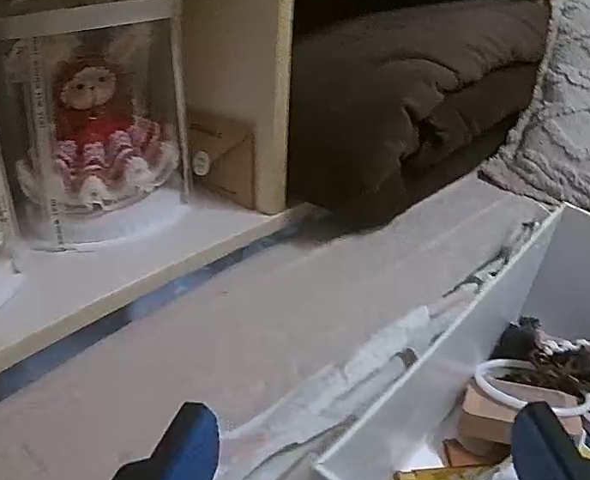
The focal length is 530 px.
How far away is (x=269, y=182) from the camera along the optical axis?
0.507m

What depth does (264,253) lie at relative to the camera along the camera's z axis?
50.8cm

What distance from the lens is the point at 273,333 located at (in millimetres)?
404

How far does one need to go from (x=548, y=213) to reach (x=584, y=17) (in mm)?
357

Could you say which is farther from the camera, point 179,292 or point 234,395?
point 179,292

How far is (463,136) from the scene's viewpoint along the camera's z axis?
58.4cm

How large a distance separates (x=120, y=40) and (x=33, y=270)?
0.223 meters

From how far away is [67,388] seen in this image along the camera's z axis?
1.122 feet

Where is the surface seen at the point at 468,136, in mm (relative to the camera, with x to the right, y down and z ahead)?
(206, -127, 603)

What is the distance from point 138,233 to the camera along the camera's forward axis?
0.477m

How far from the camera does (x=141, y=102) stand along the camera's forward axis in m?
0.491

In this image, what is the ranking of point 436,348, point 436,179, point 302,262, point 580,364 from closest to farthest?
point 436,348, point 580,364, point 302,262, point 436,179

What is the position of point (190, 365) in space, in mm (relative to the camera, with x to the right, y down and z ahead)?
(-76, 89, 369)

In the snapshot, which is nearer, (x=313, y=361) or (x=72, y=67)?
(x=313, y=361)

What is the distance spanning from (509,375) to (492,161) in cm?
47.3

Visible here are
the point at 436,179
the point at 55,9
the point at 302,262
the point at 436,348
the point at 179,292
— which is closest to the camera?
the point at 436,348

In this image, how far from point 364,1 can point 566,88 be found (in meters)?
0.320

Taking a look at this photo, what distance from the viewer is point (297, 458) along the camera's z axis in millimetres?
266

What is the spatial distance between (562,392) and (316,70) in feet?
1.232

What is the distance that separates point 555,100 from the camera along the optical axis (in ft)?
2.261

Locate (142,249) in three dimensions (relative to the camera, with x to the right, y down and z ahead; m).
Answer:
(-0.136, 0.007, 0.457)

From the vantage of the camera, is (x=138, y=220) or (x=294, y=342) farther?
(x=138, y=220)
